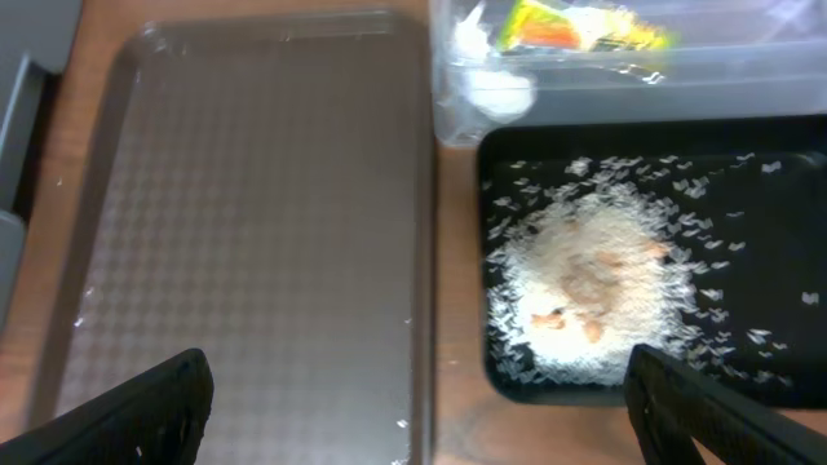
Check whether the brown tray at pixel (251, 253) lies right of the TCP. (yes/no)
No.
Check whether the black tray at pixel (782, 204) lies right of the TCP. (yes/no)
Yes.
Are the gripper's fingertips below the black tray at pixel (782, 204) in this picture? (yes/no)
Yes.
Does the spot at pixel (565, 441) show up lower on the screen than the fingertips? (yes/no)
Yes.
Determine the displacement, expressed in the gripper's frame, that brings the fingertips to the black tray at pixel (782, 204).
The gripper should go 0.270 m right, 0.037 m down and 0.213 m forward.
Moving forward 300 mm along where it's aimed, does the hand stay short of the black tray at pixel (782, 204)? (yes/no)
No.
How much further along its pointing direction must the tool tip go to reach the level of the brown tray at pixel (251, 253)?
Around 0.225 m forward.
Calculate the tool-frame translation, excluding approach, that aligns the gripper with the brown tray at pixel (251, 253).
The alignment correction needed for the brown tray at pixel (251, 253) in the gripper's frame is 0.128 m left and 0.085 m down.
